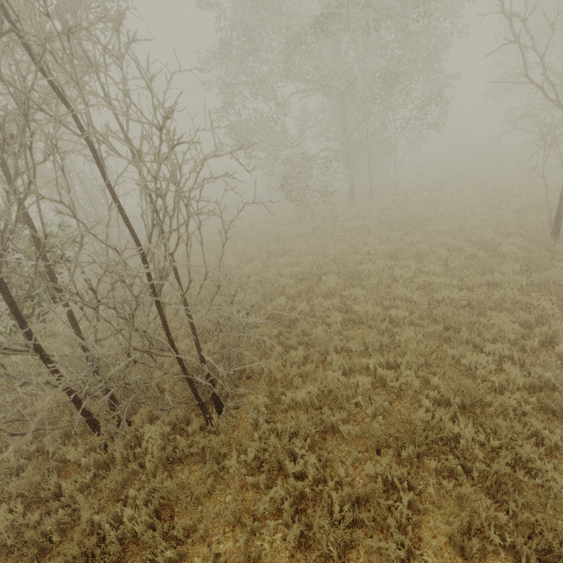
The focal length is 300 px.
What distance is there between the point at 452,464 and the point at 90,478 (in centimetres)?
555

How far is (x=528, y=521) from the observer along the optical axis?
311 cm

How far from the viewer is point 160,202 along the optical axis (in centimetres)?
3197

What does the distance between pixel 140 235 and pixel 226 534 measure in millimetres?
21499

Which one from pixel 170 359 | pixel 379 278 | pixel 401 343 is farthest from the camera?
pixel 379 278

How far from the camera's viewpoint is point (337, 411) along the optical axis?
5114mm

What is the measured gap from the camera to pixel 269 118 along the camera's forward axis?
612 inches

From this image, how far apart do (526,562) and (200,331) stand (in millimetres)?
6815

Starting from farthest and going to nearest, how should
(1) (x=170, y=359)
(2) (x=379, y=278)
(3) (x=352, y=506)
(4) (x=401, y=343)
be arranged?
(2) (x=379, y=278) > (1) (x=170, y=359) > (4) (x=401, y=343) > (3) (x=352, y=506)

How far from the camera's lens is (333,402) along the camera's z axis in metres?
5.29

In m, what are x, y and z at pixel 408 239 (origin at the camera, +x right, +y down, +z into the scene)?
(4.52, -1.51, 10.60)

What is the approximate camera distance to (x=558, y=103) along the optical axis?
7.33m

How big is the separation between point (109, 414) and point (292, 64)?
1368 cm

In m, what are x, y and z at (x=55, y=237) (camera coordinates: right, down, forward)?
(-4.68, -0.92, 6.21)

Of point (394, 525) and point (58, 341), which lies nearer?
point (394, 525)

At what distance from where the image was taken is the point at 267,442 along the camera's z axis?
4.72 metres

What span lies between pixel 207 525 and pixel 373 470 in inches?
94.6

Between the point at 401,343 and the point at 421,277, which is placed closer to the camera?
the point at 401,343

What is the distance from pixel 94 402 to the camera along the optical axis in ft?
22.8

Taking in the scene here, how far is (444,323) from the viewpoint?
6.62 metres

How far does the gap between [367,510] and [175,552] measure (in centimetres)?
247

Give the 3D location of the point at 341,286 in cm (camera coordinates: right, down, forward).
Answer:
(172, 12, 858)
